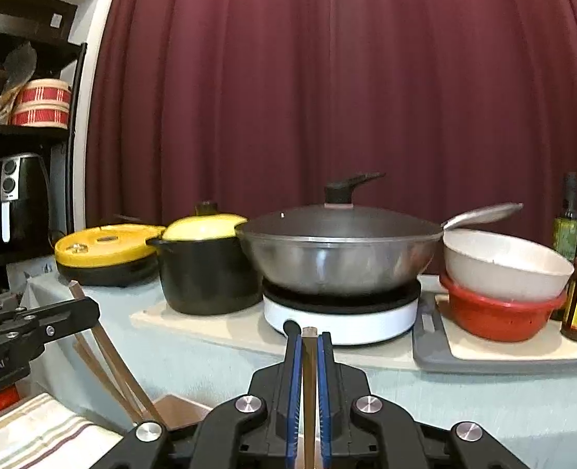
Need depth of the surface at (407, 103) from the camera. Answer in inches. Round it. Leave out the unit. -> 29
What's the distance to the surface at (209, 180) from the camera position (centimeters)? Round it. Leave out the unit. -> 101
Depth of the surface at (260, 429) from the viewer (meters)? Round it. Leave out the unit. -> 0.07
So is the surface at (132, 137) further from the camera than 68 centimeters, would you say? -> yes
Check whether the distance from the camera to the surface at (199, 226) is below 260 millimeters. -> no
